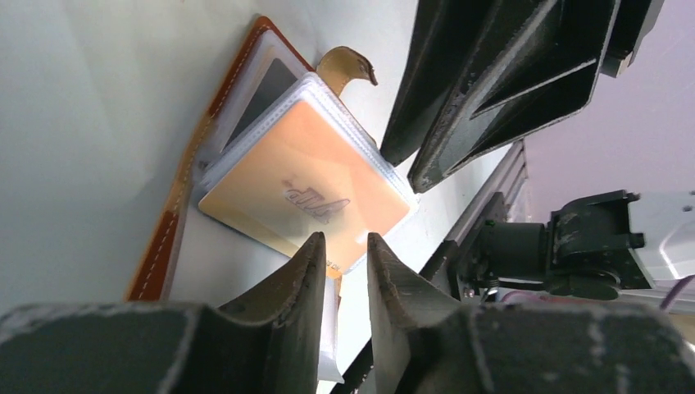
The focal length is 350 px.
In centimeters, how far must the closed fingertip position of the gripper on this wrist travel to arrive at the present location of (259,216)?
3.7

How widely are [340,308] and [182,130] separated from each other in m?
0.13

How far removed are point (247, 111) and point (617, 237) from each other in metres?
0.32

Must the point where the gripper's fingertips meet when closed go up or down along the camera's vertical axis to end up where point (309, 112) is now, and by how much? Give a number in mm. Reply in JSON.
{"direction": "up", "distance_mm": 48}

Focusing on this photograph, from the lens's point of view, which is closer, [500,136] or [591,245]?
[500,136]

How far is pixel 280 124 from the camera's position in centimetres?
12.2

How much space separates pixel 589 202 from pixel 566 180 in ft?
1.08

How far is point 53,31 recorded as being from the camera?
10.1 centimetres

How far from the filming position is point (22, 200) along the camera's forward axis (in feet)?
0.31

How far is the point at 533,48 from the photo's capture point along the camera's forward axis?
5.03 inches

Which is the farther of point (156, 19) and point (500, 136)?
point (500, 136)

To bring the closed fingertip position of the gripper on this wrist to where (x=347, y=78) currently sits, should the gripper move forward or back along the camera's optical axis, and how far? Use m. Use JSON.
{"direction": "forward", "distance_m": 0.049}

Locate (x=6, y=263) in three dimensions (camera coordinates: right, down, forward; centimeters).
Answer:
(-9.0, 1.7, 9.2)

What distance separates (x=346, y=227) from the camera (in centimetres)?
16.3

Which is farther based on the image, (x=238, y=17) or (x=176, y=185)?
(x=238, y=17)

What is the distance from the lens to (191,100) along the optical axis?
0.13 meters

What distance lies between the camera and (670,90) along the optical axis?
0.50 metres

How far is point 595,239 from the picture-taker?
310 millimetres

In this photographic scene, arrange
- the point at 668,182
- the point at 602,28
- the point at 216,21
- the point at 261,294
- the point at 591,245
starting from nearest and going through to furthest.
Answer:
1. the point at 261,294
2. the point at 602,28
3. the point at 216,21
4. the point at 591,245
5. the point at 668,182

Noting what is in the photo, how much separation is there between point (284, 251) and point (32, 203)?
0.09 m

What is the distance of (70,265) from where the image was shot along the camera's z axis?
0.10 metres

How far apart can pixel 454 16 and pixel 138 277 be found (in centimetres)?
14.5

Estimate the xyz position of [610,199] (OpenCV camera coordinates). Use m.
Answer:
(0.244, 0.001, 0.325)

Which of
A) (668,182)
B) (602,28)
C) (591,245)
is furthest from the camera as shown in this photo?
(668,182)

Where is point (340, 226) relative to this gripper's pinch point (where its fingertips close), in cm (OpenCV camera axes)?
(-0.2, -0.5, 1.2)

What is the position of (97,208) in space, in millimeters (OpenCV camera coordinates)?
(-79, 3, 109)

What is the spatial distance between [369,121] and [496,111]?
104mm
